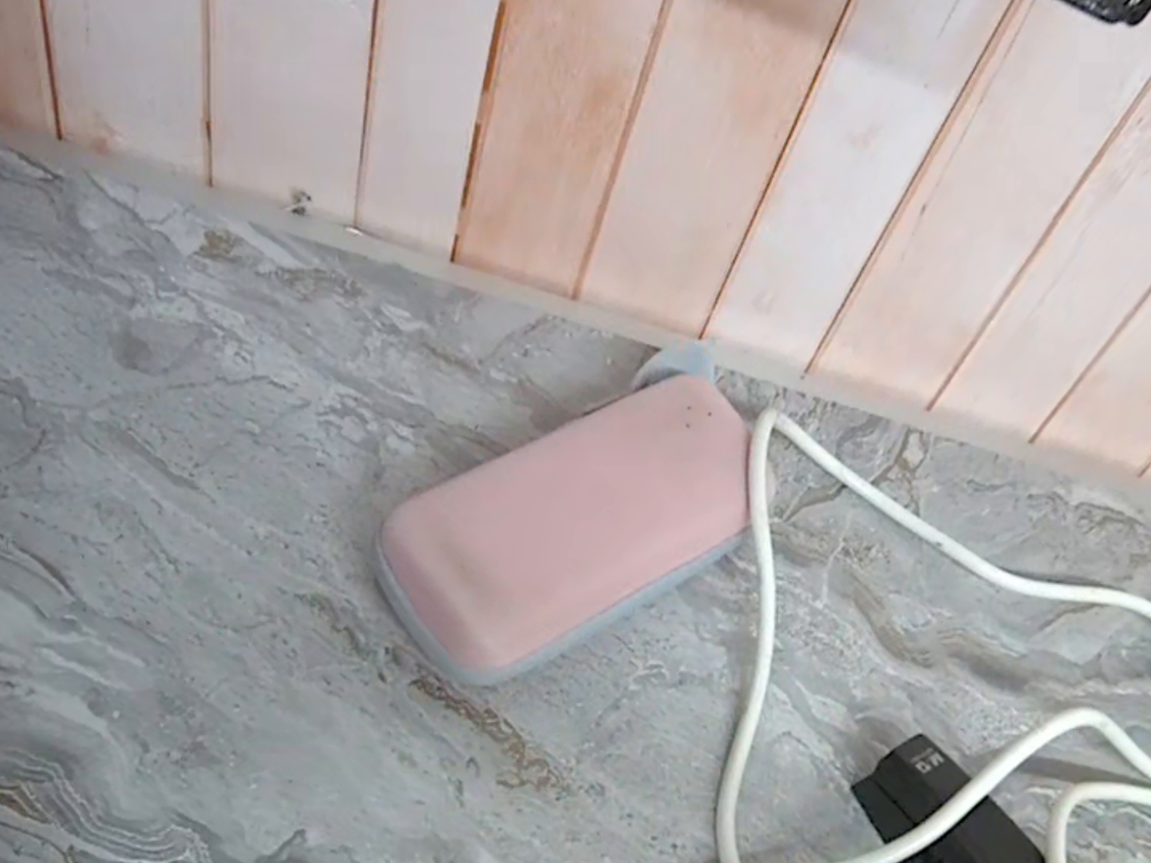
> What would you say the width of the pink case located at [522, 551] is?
Looks like 7.1 cm.
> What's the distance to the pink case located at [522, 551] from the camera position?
Its depth is about 39.8 cm.
